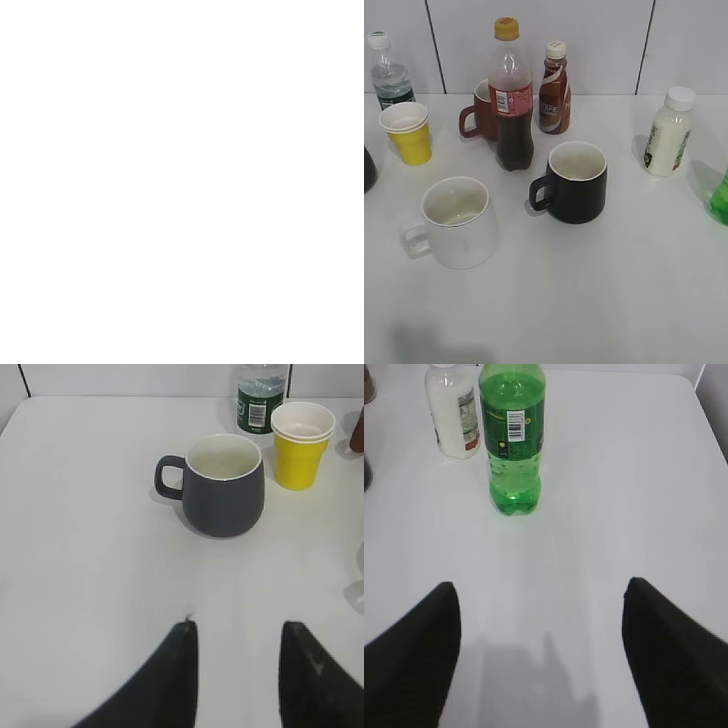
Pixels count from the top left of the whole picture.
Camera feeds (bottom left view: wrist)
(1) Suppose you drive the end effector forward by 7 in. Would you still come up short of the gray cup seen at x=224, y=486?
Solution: yes
